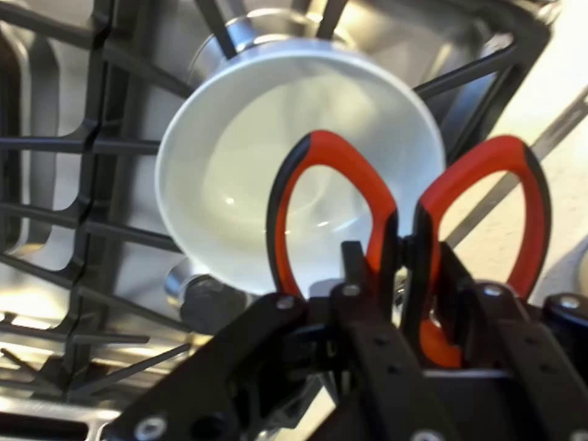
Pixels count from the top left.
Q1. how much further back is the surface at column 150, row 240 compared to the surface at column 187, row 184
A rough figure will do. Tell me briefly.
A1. Just about 0.08 metres.

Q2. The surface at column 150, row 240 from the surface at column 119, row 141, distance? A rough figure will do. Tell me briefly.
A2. Close to 0.09 metres.

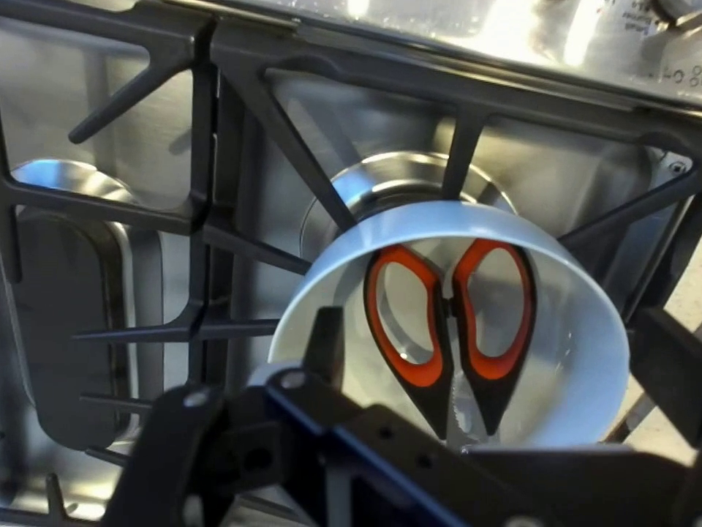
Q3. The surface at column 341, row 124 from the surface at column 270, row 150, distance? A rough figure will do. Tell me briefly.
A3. Close to 0.06 metres.

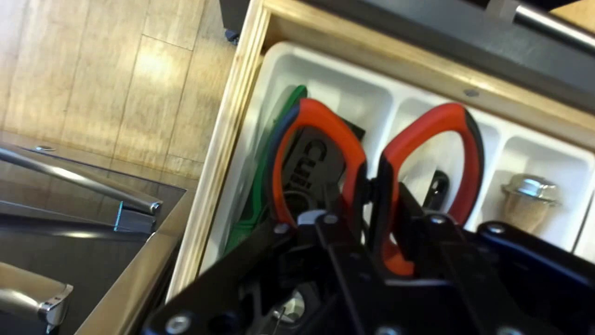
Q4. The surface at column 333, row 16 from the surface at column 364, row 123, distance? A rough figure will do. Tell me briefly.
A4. Close to 0.09 metres.

